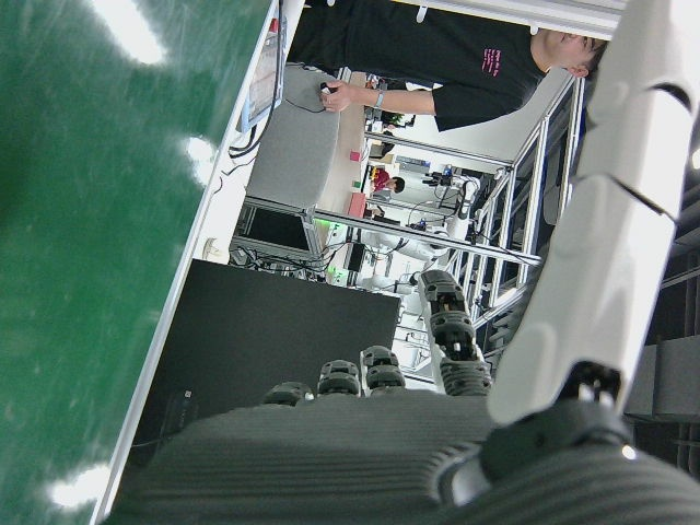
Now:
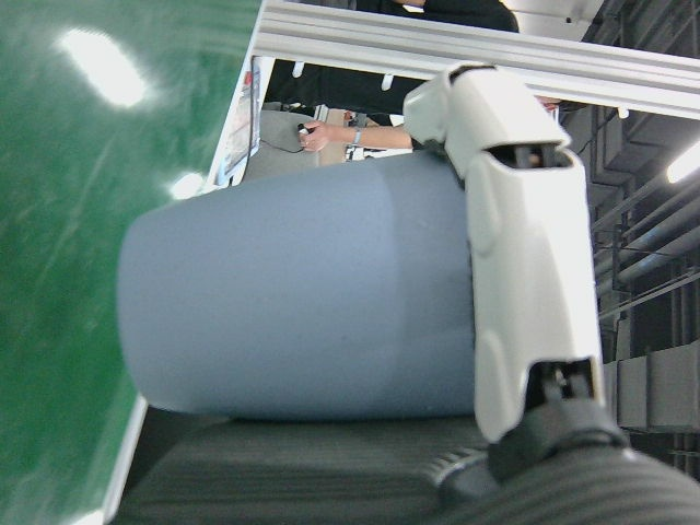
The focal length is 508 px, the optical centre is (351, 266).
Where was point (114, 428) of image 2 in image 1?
[156, 269]
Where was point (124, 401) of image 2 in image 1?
[166, 246]
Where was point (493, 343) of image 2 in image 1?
on the gripper
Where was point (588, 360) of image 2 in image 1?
on the gripper
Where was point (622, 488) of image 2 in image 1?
on the gripper
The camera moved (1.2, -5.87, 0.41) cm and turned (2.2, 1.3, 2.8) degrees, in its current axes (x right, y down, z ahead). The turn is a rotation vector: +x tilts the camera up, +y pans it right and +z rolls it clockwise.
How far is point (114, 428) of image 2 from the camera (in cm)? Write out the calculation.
Match in image 1: (156, 269)
Lens distortion: small
Corrected for the turn = (156, 269) rotated by (-2.2, -1.3, -2.8) degrees = (143, 299)
Disparity in y = 299 − 428 = -129 px
Pixels from centre = 299 − 266 = 33 px
Depth = (focal length × move down − pixels from centre × move ahead) / disparity = (508 × (-5.87) − 33 × 0.41) / (-129) = (-2981.96 − 13.53) / (-129) = -2995.49 / (-129) = 23.2 cm
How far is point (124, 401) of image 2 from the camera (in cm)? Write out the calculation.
Match in image 1: (166, 246)
Lens distortion: small
Corrected for the turn = (166, 246) rotated by (-2.2, -1.3, -2.8) degrees = (153, 275)
Disparity in y = 275 − 401 = -126 px
Pixels from centre = 275 − 266 = 9 px
Depth = (focal length × move down − pixels from centre × move ahead) / disparity = (508 × (-5.87) − 9 × 0.41) / (-126) = (-2981.96 − 3.69) / (-126) = -2985.65 / (-126) = 23.7 cm
